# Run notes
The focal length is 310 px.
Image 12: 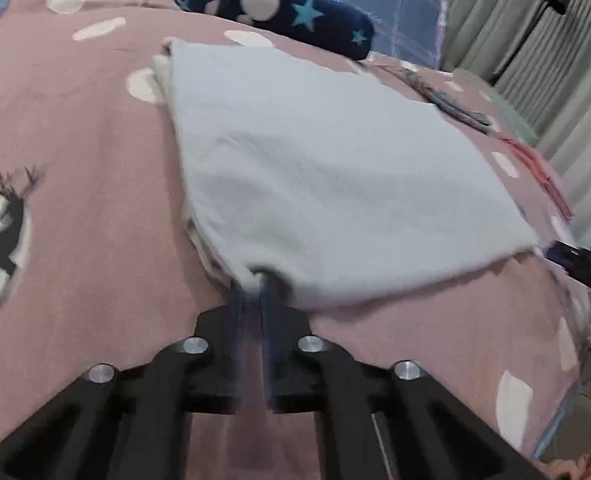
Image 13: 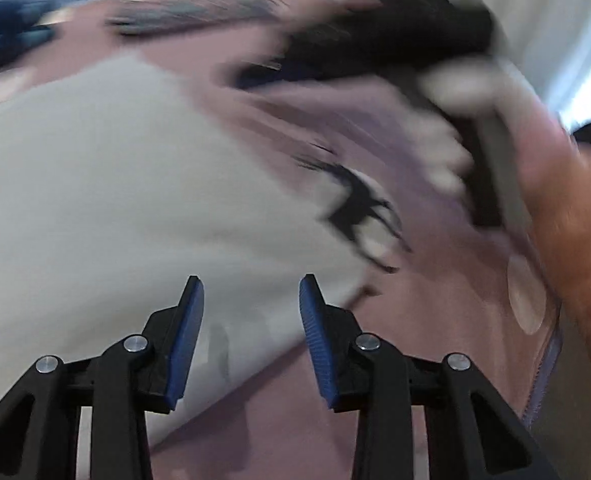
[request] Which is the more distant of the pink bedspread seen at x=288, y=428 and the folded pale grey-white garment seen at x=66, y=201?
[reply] the folded pale grey-white garment
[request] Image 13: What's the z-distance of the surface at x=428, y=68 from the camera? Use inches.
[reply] 5.3 in
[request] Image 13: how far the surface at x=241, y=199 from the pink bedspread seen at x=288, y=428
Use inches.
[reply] 5.1 in
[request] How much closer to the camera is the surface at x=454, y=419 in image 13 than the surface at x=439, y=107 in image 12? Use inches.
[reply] 17.8 in
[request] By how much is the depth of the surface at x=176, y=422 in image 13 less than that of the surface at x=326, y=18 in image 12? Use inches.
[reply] 11.8 in
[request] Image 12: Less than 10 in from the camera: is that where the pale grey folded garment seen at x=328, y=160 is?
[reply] yes
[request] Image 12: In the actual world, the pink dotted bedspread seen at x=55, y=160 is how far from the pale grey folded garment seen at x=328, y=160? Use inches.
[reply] 6.7 in
